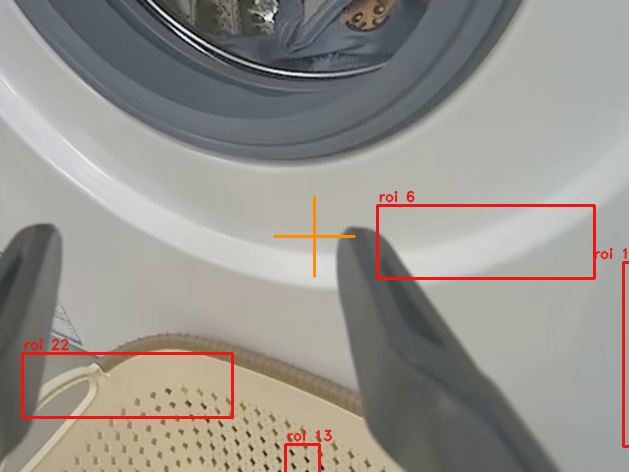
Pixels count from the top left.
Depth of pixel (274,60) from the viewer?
Around 53 centimeters.

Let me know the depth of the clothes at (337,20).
50 centimeters, roughly.

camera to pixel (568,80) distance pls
It's 30 centimeters away.

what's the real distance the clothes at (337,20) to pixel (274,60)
Approximately 6 centimeters.

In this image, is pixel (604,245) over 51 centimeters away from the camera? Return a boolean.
False

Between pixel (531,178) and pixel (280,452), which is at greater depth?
Pixel (280,452), I'd say.

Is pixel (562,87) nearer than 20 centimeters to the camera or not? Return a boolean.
False

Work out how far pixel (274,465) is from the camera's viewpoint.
Roughly 55 centimeters from the viewpoint.

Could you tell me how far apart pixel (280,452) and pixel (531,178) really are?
Looks like 31 centimeters.

